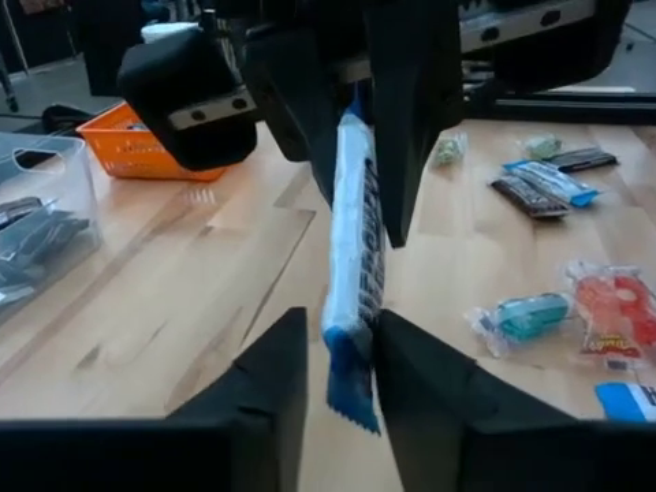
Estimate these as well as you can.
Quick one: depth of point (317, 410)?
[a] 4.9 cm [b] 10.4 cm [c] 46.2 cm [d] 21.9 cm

[d]

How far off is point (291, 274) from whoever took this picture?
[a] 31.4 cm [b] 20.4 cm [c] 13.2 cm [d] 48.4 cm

[a]

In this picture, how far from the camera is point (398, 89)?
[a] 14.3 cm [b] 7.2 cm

[a]

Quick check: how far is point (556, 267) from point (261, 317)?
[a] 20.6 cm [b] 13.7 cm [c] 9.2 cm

[a]

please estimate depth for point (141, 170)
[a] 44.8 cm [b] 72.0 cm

[a]

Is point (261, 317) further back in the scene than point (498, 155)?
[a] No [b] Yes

[a]

